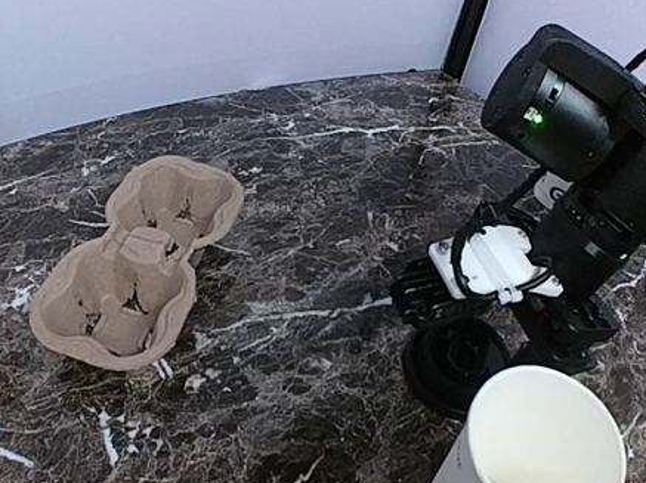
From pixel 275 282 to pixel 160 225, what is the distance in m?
0.117

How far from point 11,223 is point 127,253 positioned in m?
0.158

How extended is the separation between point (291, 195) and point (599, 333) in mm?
313

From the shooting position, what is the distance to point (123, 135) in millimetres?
536

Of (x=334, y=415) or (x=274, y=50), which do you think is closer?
(x=334, y=415)

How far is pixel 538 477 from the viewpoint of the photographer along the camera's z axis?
9.47 inches

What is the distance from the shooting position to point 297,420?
31.9 centimetres

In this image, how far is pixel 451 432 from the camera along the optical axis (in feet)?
1.072

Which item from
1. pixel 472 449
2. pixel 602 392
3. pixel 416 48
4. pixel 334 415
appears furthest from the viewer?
pixel 416 48

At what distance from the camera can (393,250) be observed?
1.508 feet

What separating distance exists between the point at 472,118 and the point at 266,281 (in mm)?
454

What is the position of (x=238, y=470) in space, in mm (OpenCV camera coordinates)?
(-53, 139, 285)

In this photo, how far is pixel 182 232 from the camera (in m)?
0.426

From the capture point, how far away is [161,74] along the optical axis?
0.600m

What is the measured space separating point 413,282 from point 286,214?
8.94 inches

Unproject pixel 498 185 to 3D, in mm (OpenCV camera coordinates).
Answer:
(210, -69, 581)

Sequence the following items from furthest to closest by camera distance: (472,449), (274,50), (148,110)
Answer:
(274,50)
(148,110)
(472,449)

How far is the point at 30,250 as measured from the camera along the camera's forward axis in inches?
15.24

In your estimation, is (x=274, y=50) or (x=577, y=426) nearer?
(x=577, y=426)

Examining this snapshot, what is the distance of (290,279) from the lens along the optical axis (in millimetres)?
411

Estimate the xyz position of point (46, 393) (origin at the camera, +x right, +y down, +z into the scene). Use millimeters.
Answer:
(-188, 99, 297)

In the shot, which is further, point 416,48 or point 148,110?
point 416,48

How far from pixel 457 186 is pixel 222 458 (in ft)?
1.309
